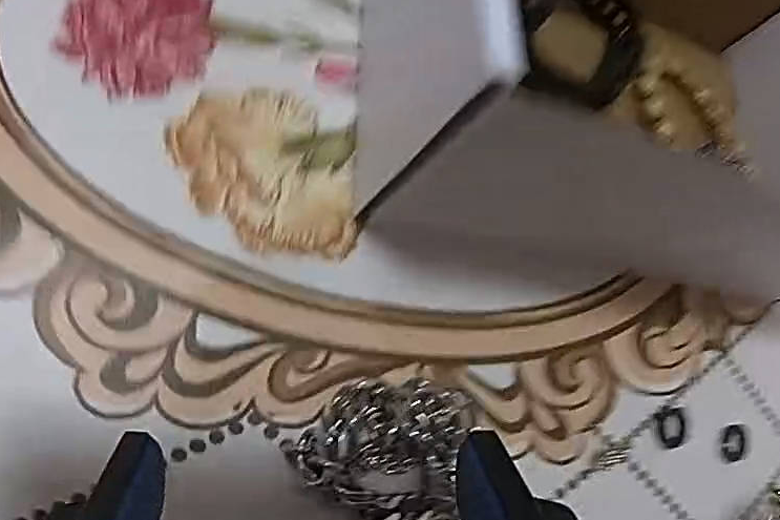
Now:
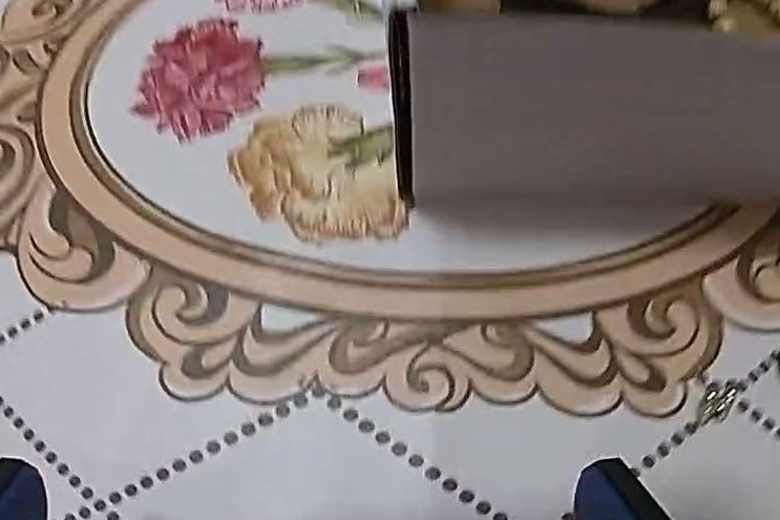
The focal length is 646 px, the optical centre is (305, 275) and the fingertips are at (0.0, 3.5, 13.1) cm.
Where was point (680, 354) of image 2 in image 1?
[582, 407]
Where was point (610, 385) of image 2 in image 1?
[523, 431]
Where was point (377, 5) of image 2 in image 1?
out of view
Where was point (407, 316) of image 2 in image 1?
[350, 346]
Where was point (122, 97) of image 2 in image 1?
[40, 26]
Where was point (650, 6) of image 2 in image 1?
[598, 71]
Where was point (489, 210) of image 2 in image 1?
[433, 246]
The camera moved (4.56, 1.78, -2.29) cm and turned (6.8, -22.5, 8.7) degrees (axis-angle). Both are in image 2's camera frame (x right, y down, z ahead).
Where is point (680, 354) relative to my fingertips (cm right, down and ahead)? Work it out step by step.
Same point in image 1: (582, 407)
Lens distortion: large, but it mostly cancels out here
With the camera's turn undone = (582, 407) rotated by (-6.8, 22.5, -8.7) degrees = (1020, 464)
Parallax in x = 1020 − 680 = 340 px
Pixels from centre = 1020 − 305 = 715 px
Depth = (focal length × move right − pixels from centre × move ahead) ÷ parallax = (646 × 4.56 − 715 × (-2.29)) ÷ 340 = (2945.76 − (-1637.35)) ÷ 340 = 4583.11 ÷ 340 = 13.5 cm
Right of the camera ≈ 9.0 cm
Down from the camera ≈ 1.9 cm
Offset = (right, down, depth) − fingertips = (9.0, 1.9, 13.5) − (0.0, 3.5, 13.1) = (9.0, -1.6, 0.4) cm
Is that point where the fingertips would close? no
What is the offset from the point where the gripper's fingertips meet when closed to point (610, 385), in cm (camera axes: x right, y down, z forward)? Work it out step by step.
Same point in image 1: (523, 431)
Lens distortion: large, but it mostly cancels out here
With the camera's turn undone = (523, 431) rotated by (-6.8, 22.5, -8.7) degrees = (926, 501)
Parallax in x = 926 − 610 = 316 px
Pixels from centre = 926 − 305 = 621 px
Depth = (focal length × move right − pixels from centre × move ahead) ÷ parallax = (646 × 4.56 − 621 × (-2.29)) ÷ 316 = (2945.76 − (-1422.09)) ÷ 316 = 4367.85 ÷ 316 = 13.8 cm
Right of the camera ≈ 7.2 cm
Down from the camera ≈ 2.6 cm
Offset = (right, down, depth) − fingertips = (7.2, 2.6, 13.8) − (0.0, 3.5, 13.1) = (7.2, -0.9, 0.7) cm
Is that point where the fingertips would close? no
